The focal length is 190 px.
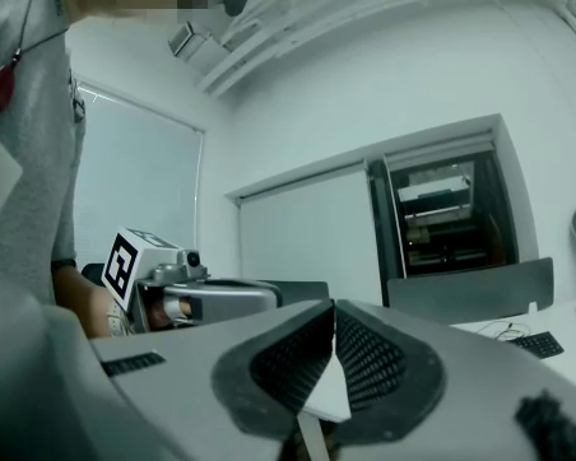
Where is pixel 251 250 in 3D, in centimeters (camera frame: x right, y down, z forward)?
(-32.6, 17.8, 177.0)

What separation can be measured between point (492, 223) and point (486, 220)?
0.157 feet

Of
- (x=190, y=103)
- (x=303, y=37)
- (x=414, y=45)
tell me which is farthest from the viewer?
(x=190, y=103)

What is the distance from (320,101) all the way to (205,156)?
114.9 cm

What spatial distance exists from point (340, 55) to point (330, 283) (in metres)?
1.78

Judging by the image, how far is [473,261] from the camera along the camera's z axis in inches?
34.42

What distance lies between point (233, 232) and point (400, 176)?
1.53 m

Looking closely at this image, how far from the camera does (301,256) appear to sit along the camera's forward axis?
4.692ft

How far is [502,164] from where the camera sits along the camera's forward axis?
2.070 ft

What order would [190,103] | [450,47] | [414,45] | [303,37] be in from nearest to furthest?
[450,47]
[414,45]
[303,37]
[190,103]

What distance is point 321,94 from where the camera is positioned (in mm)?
1215

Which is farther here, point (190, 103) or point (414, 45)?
point (190, 103)

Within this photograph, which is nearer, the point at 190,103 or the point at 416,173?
the point at 416,173

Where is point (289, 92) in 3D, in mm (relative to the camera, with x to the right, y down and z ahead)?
(-37, -1181, 1424)

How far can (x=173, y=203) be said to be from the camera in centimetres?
153.5

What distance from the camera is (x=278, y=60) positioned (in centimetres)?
159.2

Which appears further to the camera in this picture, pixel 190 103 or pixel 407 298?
pixel 190 103

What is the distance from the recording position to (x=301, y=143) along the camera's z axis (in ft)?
4.25

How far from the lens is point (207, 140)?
5.657 ft

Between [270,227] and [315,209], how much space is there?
1.466 feet

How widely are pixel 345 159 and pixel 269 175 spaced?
1.991ft

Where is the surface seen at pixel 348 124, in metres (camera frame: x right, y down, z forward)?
(0.365, -0.683, 1.068)

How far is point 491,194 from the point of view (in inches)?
30.33
